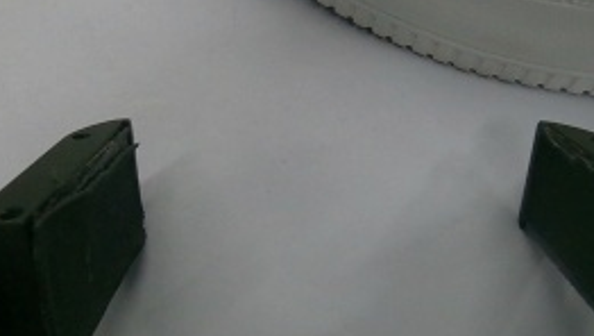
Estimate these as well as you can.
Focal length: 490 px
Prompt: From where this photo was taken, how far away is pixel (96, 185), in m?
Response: Around 0.075 meters.

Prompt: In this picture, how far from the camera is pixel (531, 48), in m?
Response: Around 0.112 meters.

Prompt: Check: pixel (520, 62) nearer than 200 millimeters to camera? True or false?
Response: True.

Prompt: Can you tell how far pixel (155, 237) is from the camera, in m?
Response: Around 0.103 meters.

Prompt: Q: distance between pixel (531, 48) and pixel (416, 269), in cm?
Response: Around 5.7 centimeters.

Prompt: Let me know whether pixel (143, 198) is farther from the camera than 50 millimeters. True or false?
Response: True.

